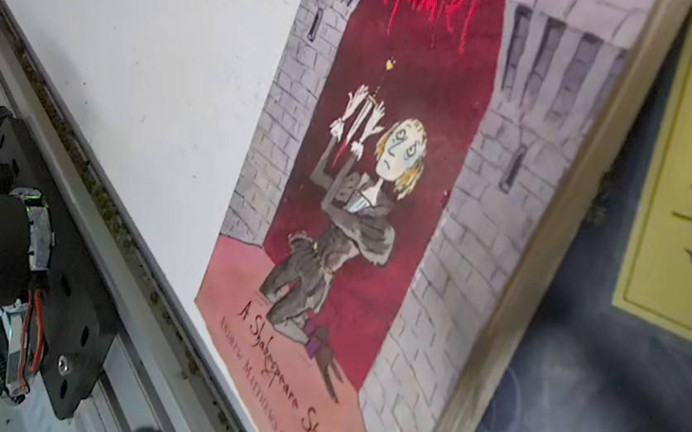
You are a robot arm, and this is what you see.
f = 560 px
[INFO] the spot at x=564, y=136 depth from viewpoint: 12 centimeters
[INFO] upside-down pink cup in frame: nope
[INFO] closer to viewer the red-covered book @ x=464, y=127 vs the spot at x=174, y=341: the red-covered book @ x=464, y=127
